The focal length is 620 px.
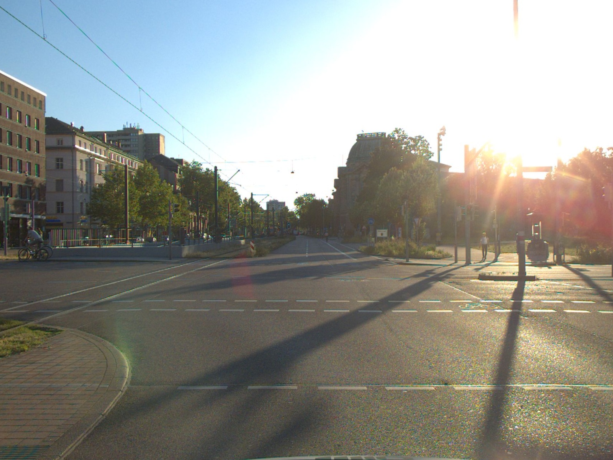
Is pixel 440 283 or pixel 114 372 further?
pixel 440 283

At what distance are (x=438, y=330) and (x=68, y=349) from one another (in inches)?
216

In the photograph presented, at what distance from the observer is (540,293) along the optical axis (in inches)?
617

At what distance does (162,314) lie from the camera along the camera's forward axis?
1187 cm

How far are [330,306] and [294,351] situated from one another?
4910 millimetres

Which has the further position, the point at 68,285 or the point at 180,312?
the point at 68,285

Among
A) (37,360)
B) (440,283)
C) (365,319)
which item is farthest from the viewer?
(440,283)

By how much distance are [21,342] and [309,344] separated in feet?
13.4

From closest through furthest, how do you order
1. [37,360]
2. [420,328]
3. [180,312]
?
[37,360]
[420,328]
[180,312]

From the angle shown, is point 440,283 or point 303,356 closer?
point 303,356

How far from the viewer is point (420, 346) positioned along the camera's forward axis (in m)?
8.46

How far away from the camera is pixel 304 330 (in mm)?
9935

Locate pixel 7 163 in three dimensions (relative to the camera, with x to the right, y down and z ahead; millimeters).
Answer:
(-37250, -7975, 78809)

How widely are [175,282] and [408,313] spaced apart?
1013 cm

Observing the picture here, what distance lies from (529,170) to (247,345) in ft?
51.6

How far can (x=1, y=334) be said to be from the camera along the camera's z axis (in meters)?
10.1

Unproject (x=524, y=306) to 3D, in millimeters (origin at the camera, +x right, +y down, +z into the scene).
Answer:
(4580, 1540, 12850)

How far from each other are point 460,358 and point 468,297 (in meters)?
7.25

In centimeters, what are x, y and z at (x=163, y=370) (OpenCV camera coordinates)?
(-159, 149, 698)

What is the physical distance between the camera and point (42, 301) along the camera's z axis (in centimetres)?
1473

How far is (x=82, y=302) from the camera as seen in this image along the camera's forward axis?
14.4 m

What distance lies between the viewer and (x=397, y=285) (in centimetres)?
1856

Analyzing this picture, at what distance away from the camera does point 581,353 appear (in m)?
7.90
